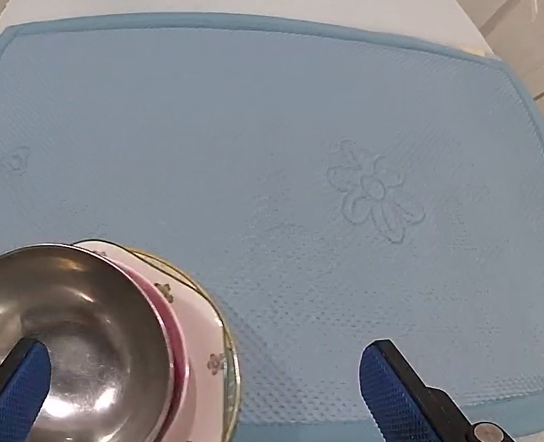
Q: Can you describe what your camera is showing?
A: A shiny metal bowl sits inside a stack of dishes, including something pink and a floral-patterned plate, at the lower left of a light blue mat embossed with a flower, with gripper fingers visible at the bottom.
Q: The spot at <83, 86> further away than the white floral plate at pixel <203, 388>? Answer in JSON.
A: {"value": true}
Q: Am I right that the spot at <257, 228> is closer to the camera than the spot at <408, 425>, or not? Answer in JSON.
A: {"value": false}
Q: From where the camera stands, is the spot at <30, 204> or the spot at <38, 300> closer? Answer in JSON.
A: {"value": "spot at <38, 300>"}
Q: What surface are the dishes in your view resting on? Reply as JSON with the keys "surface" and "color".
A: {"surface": "textured mat", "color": "blue"}
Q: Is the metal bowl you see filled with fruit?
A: No, the metal bowl is empty.
